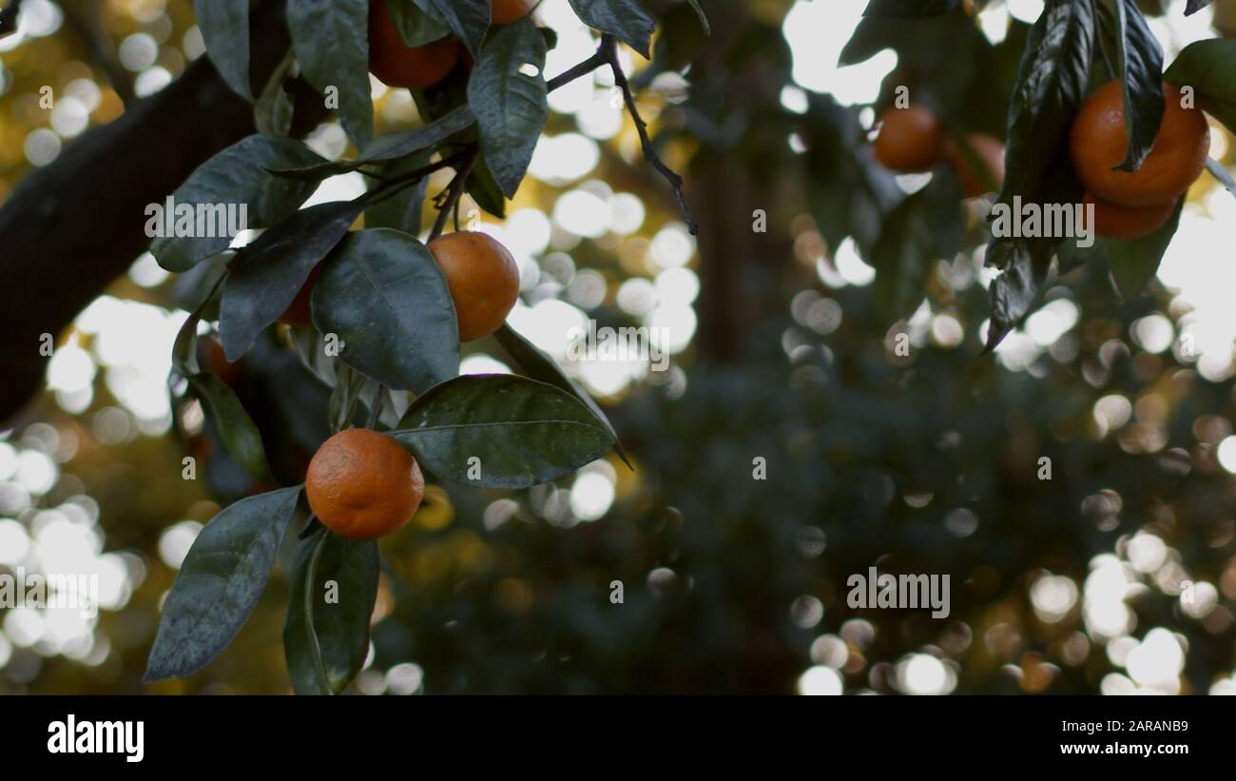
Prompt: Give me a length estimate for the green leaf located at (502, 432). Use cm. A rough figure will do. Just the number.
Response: 9

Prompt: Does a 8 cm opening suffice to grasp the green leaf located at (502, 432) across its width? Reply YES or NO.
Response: YES

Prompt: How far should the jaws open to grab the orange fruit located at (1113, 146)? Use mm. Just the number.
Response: 58

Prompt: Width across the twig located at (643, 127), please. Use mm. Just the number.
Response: 4

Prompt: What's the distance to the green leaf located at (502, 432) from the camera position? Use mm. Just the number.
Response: 730

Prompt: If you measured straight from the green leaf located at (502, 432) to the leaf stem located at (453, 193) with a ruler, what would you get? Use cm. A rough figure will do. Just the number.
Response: 13

